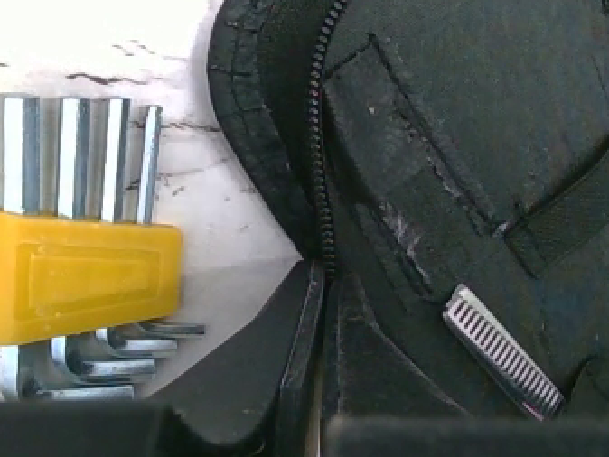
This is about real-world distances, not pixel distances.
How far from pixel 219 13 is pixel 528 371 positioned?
112 mm

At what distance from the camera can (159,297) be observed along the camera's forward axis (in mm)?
136

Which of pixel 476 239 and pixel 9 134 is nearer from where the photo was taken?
pixel 9 134

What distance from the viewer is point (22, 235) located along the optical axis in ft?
0.399

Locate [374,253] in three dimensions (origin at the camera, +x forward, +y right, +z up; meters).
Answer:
(0.152, 0.015, -0.005)

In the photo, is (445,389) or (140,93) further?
(445,389)

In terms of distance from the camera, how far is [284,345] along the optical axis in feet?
0.329

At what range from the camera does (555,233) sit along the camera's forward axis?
16.6cm

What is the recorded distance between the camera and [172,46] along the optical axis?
0.132 metres

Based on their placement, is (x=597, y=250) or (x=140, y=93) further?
(x=597, y=250)

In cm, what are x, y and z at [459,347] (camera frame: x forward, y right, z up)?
(16.6, 3.7, -2.8)

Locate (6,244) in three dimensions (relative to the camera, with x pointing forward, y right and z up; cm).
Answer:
(12.1, -5.0, -0.3)

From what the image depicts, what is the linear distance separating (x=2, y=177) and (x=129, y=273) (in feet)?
0.089

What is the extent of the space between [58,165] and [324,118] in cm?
5.0

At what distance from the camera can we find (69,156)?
0.124 metres

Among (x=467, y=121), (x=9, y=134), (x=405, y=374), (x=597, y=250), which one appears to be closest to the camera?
(x=405, y=374)

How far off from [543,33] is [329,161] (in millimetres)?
58

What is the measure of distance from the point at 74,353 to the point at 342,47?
0.077 m

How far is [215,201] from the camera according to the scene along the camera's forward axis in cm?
14.2

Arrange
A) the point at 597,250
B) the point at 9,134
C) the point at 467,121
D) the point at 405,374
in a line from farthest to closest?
the point at 597,250 > the point at 467,121 > the point at 9,134 > the point at 405,374

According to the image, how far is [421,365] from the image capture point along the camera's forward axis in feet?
0.537

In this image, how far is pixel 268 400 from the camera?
0.081 m
